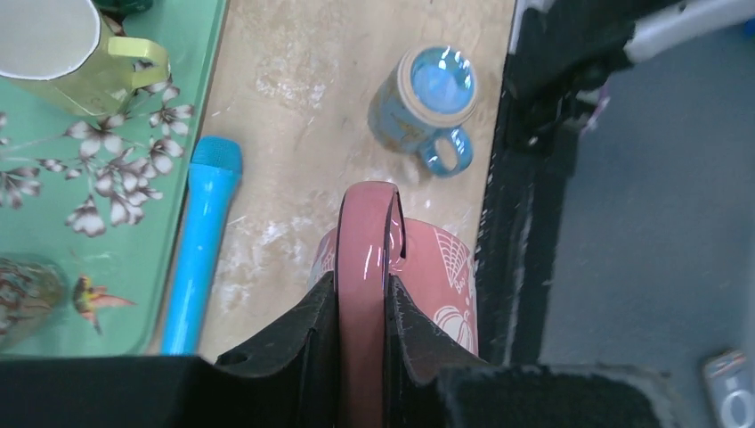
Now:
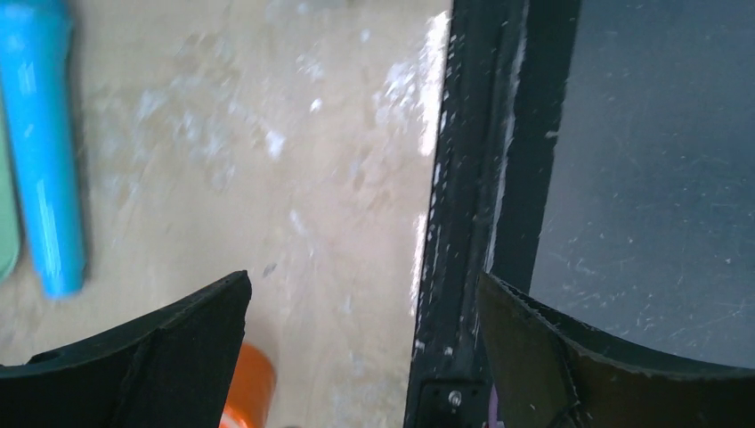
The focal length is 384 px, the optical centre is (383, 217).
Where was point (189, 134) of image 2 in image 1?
[296, 259]
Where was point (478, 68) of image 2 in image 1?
[499, 233]
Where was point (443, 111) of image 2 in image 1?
[475, 260]
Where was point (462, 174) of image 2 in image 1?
[485, 306]
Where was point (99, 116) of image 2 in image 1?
[234, 239]
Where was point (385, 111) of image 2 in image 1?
hidden
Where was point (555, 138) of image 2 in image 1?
[549, 286]
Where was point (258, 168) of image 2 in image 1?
hidden
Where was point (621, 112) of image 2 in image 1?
[591, 271]
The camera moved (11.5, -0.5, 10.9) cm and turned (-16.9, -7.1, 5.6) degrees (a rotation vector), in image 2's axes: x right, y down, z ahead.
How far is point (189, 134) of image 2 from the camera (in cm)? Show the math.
Same point in image 1: (296, 259)
Lens distortion: small
Without the rotation = (296, 259) rotated by (16.9, 7.1, -5.6) degrees = (344, 151)
Shift in x = 344 − 189 = 155 px
Pixels from centre = 344 − 383 = -39 px
Depth = (focal length × move right − pixels from centre × move ahead) ÷ shift = (384 × 11.5 − (-39) × 10.9) ÷ 155 = (4416 − (-425.1)) ÷ 155 = 4841.1 ÷ 155 = 31.2 cm
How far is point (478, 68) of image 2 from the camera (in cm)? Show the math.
Same point in image 1: (499, 233)
Lens distortion: small
Without the rotation = (499, 233) rotated by (16.9, 7.1, -5.6) degrees = (554, 100)
Shift in x = 554 − 478 = 76 px
Pixels from centre = 554 − 383 = 171 px
Depth = (focal length × move right − pixels from centre × move ahead) ÷ shift = (384 × 11.5 − 171 × 10.9) ÷ 76 = (4416 − 1863.9) ÷ 76 = 2552.1 ÷ 76 = 33.6 cm
